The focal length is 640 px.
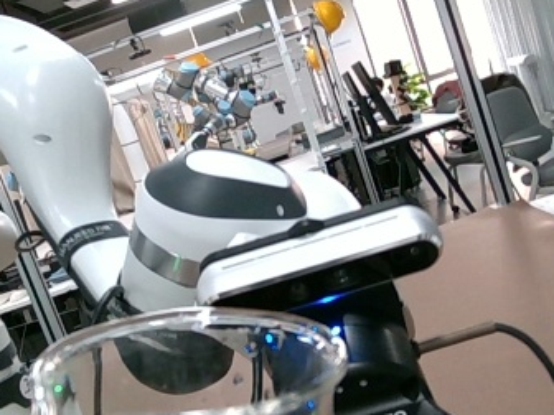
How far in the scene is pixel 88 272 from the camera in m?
0.48

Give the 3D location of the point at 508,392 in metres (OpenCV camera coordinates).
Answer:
(0.264, 0.212, 0.731)

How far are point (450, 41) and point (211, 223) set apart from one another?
1233mm

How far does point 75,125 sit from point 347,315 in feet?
1.09

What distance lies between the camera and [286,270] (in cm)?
30.5

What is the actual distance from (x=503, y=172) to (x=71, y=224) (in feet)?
4.08

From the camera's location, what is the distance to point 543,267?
41.77 inches

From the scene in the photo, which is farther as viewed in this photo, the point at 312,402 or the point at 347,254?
the point at 347,254

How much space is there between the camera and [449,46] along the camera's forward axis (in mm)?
1485

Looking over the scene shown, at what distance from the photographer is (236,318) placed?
0.456 feet

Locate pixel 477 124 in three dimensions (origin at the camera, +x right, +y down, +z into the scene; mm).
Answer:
(469, -195, 1506)

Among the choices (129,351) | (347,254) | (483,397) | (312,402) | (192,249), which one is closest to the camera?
(312,402)

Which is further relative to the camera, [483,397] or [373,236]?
[483,397]

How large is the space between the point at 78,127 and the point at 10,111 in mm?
58

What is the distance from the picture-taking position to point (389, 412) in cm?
29.7

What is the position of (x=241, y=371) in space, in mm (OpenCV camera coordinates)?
(-8, 36, 138)

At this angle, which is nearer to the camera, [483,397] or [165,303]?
[165,303]

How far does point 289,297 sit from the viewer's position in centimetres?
30.5

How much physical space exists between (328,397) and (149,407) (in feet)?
0.15

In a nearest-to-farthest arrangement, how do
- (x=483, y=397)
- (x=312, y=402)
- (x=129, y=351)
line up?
1. (x=312, y=402)
2. (x=129, y=351)
3. (x=483, y=397)

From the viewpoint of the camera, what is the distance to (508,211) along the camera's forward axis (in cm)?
146.9

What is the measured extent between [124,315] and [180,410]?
0.32 meters

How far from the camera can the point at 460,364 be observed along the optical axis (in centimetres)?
83.7
